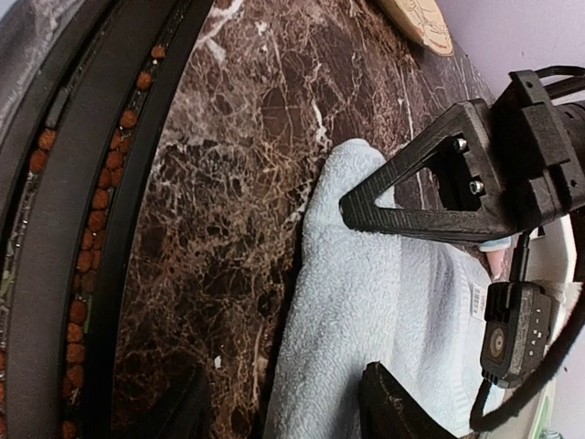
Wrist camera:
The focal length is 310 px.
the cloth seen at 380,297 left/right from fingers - Right by 43 millimeters
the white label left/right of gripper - Right
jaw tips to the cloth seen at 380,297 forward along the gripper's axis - 44 millimeters
